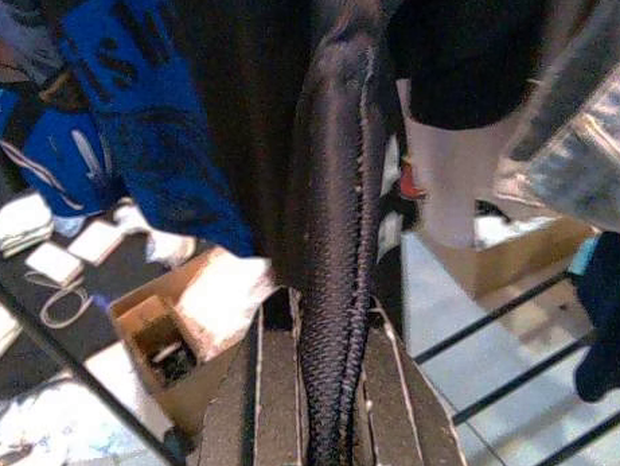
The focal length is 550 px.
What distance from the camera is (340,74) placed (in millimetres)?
102

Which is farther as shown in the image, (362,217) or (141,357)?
(141,357)

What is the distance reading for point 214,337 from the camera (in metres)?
0.944

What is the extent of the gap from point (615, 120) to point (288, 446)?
30.8cm

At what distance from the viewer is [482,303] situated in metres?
1.063

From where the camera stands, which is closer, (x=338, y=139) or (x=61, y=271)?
(x=338, y=139)

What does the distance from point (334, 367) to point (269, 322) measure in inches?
0.49

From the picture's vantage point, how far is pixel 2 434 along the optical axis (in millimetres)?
1035

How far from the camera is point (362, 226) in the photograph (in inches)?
3.42

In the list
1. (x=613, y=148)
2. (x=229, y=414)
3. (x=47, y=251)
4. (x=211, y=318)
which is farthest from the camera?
(x=47, y=251)

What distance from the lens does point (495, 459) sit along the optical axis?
2.923 feet

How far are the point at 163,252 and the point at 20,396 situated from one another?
0.417 meters

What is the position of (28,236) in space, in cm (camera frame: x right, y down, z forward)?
(-74.5, 0.8, 139.8)

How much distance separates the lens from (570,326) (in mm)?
1003

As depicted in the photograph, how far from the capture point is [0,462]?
101.7 centimetres

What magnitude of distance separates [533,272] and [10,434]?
3.491 ft

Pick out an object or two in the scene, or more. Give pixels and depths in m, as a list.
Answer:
- open cardboard box (171, 331): 1.020 m

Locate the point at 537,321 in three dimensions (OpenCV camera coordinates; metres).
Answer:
(0.411, 0.159, 1.019)
